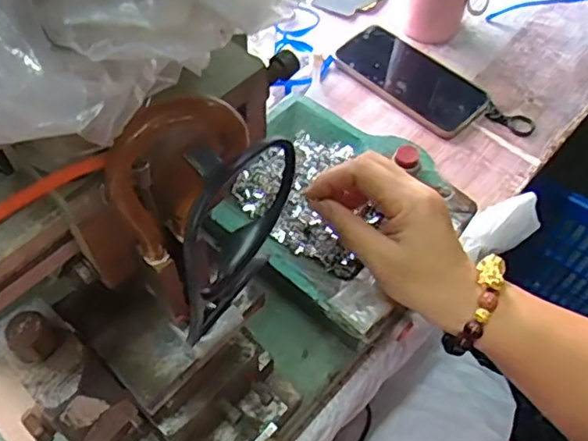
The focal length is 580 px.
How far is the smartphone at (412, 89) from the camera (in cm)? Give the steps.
Edges: (349, 39), (472, 121)
Real size parallel to the image plane: about 15.9 cm
Size in the image = sqrt((472 - 349)^2 + (121 - 39)^2) = 148 px
Distance = focal length * real size / size in the image = 580 * 15.9 / 148 = 62.3 cm
